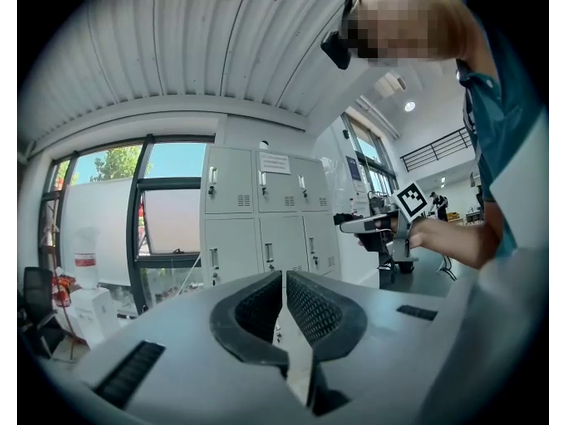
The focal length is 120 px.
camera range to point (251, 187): 74 centimetres
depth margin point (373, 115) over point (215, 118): 247 centimetres
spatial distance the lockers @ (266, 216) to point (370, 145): 509 centimetres
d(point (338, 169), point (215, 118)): 158 centimetres
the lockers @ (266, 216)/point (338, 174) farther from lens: point (338, 174)
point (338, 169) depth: 134 centimetres
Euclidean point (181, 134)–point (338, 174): 207 centimetres
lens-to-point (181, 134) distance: 126 centimetres
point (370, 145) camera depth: 377 centimetres
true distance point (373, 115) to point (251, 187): 606 centimetres
